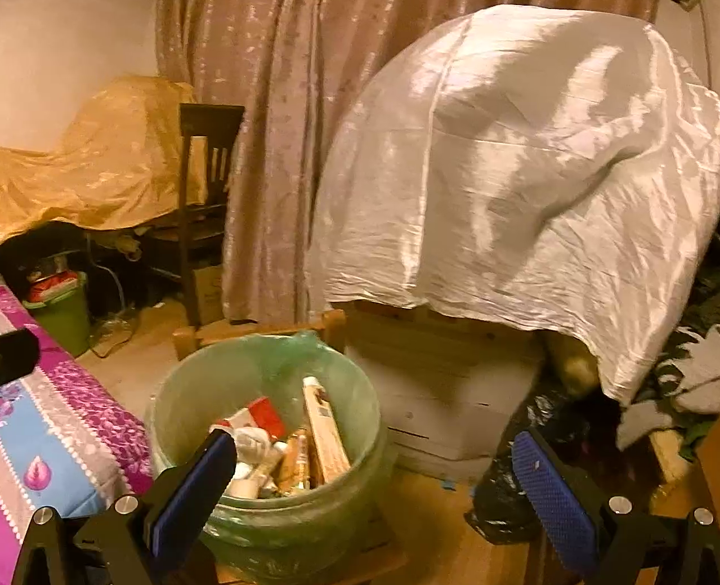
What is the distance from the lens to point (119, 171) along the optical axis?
47.96 inches

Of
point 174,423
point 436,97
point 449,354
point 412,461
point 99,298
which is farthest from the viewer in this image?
point 99,298

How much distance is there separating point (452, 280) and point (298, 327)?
0.830ft

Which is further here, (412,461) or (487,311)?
(412,461)

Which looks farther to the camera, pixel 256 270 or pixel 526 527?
pixel 256 270

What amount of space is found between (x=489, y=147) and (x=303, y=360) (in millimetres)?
434

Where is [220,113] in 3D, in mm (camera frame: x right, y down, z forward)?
(-528, -694, 1120)

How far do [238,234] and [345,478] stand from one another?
1254 millimetres

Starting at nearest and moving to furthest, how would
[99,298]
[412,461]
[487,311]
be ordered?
[487,311] < [412,461] < [99,298]

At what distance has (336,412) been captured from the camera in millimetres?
407

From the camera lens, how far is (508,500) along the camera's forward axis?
0.557 meters

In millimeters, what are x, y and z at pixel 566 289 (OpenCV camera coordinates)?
(357, -14, 526)

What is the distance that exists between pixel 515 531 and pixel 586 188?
2.400 feet

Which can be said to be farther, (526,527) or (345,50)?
(345,50)

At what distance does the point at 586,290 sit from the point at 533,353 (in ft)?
0.643

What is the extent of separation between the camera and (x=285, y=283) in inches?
50.84

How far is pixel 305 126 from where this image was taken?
115.0 cm

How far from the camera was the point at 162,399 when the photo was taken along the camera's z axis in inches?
12.43

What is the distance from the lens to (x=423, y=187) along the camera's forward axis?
47.0 centimetres

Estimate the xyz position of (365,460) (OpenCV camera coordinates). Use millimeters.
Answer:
(4, 144, 274)

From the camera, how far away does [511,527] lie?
0.584m

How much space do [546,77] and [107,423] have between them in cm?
84.0

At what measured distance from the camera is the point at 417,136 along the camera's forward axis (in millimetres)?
486
